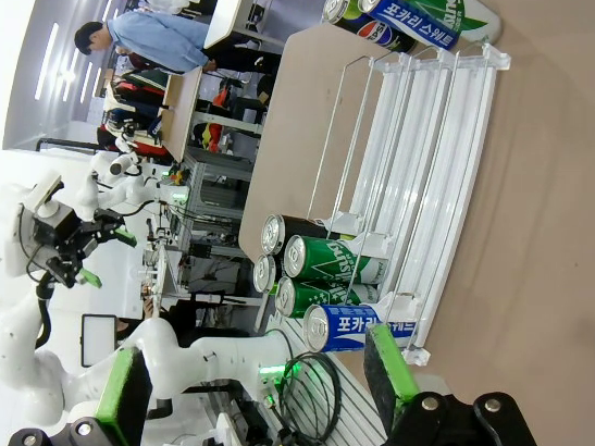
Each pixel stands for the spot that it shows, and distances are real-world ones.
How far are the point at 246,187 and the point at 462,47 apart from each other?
270.4 cm

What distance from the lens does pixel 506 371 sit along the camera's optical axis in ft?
1.135

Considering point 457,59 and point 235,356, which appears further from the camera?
point 235,356

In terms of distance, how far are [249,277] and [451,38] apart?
10.328 feet

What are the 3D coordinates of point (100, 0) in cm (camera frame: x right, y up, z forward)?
(-354.4, 411.4, 576.1)

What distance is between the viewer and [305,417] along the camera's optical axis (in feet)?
2.992

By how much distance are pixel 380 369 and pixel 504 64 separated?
0.411 metres

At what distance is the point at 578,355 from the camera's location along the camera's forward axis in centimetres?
28.0

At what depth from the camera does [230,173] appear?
9.121 ft

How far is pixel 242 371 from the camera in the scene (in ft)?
3.228

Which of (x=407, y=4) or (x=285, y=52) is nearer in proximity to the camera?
(x=407, y=4)

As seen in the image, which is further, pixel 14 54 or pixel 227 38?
pixel 14 54

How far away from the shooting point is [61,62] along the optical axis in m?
4.810

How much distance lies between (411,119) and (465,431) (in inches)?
19.30

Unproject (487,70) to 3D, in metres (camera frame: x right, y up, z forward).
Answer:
(0.225, 0.181, 0.403)

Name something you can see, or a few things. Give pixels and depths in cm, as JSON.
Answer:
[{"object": "rack", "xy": [424, 151], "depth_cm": 49.2}]

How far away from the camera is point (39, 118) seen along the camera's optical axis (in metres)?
4.469

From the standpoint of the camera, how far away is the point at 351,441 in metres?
0.748
